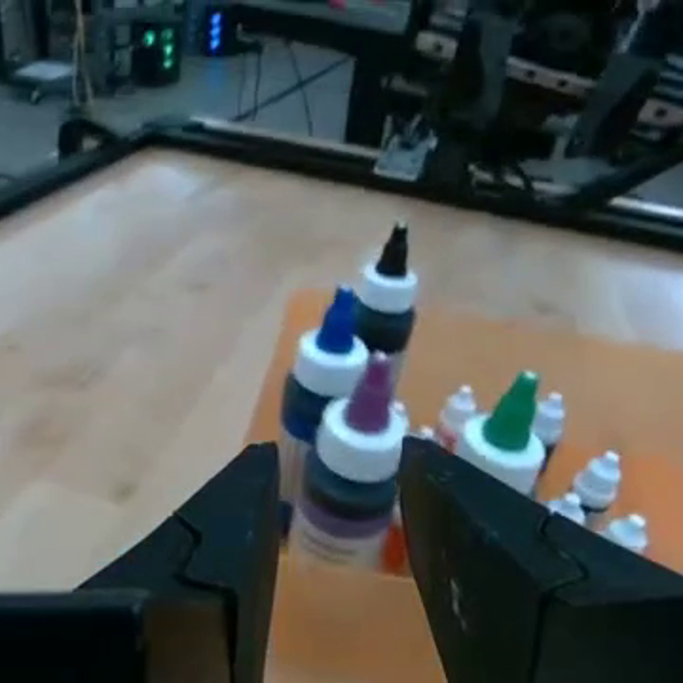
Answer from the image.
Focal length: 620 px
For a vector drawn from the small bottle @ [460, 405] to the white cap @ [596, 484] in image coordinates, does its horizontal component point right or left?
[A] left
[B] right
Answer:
B
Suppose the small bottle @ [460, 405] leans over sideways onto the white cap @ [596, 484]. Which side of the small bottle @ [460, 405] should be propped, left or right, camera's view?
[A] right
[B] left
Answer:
A
